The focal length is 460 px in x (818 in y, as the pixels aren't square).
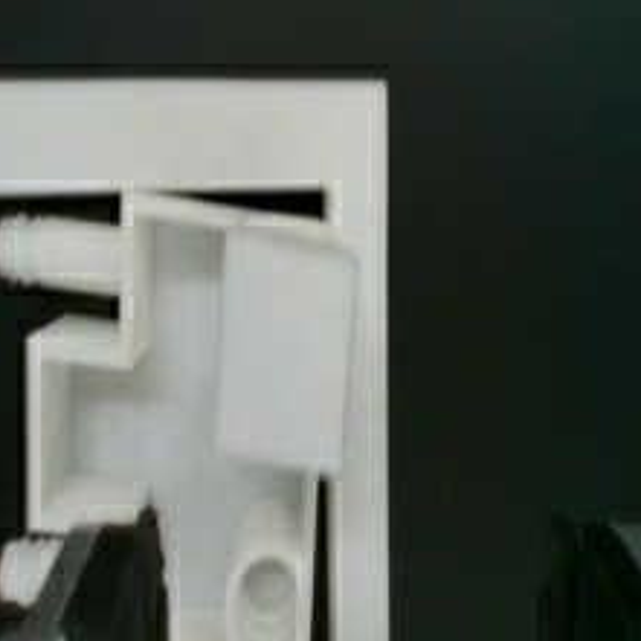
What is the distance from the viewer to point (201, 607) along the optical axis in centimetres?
18.6

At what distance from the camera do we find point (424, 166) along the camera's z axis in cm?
17.7

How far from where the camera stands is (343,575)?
0.586 ft

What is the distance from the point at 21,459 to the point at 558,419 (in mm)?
213

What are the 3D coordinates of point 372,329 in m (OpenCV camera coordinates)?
(0.020, 0.002, 0.174)

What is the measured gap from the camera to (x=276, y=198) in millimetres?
174

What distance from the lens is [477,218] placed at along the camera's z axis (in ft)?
0.59

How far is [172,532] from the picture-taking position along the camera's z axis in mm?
182

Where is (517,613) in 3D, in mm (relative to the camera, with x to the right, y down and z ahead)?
(84, 70, 196)

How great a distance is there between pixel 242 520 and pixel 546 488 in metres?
0.13

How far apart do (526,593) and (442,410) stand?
0.06 m

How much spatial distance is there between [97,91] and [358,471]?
4.87 inches

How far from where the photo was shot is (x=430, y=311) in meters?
0.18

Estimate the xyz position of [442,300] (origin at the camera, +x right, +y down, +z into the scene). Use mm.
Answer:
(49, -5, 182)

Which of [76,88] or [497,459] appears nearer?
[76,88]

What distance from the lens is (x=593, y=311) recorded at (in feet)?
0.61

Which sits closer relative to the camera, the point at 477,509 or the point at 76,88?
the point at 76,88

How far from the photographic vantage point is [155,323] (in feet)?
0.57

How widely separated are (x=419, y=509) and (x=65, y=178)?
0.15 meters

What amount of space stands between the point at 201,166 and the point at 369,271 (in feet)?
0.22
